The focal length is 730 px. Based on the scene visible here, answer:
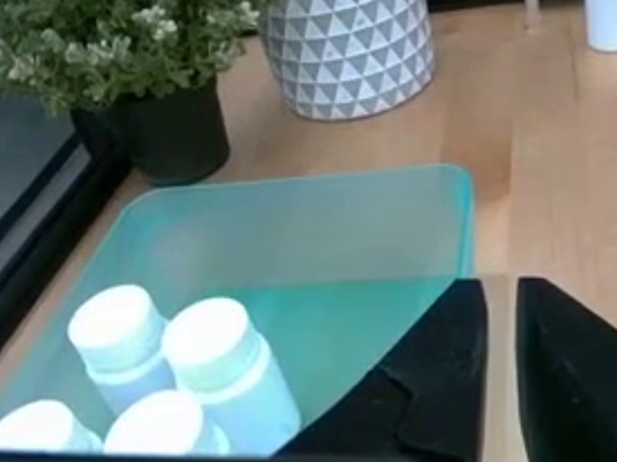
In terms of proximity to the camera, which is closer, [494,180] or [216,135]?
[494,180]

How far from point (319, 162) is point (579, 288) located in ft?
0.723

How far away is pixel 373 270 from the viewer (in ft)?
1.316

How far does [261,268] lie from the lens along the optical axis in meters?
0.420

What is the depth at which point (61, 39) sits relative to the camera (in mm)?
428

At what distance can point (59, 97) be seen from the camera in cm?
44.2

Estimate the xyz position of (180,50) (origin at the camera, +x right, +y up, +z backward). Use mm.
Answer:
(-73, 106, -432)

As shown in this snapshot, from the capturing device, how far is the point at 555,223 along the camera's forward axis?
40.3 cm

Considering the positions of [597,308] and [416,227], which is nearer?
[597,308]

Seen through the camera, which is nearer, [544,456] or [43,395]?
[544,456]

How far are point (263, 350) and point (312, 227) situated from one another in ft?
0.321

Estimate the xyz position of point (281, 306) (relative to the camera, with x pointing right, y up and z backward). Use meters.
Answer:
(-0.013, -0.041, -0.412)

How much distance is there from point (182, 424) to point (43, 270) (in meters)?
0.251

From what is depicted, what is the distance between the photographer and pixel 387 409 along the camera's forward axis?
0.216 feet

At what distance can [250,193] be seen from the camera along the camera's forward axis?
1.282 feet

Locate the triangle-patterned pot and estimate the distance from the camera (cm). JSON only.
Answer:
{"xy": [348, 14], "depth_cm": 49.5}

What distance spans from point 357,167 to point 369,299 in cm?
13.3

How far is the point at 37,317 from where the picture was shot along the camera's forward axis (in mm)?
461
